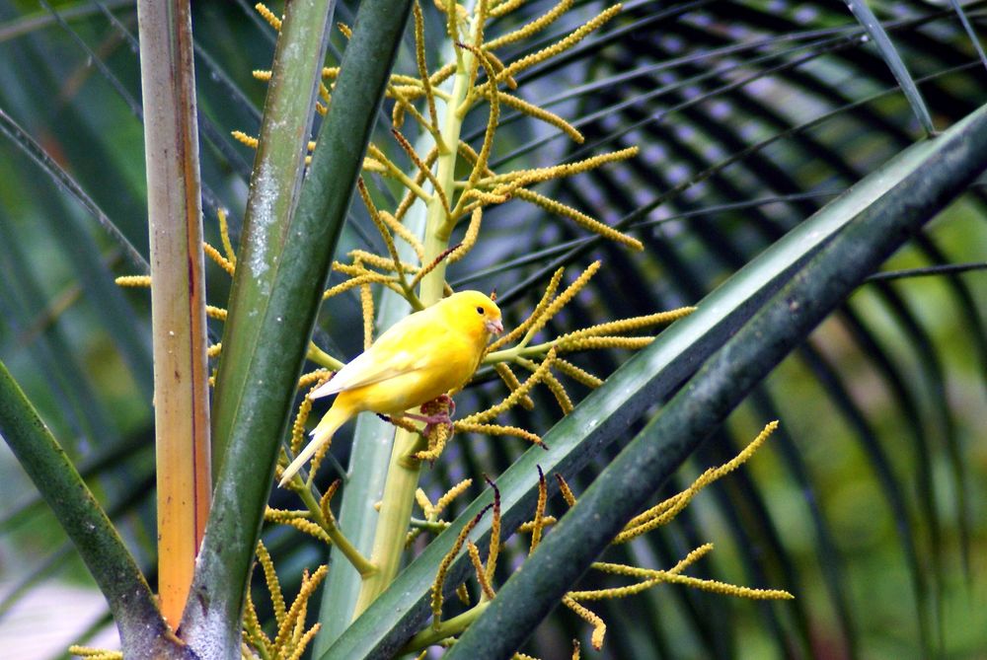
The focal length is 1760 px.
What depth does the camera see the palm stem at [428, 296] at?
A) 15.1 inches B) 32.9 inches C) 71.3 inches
B)
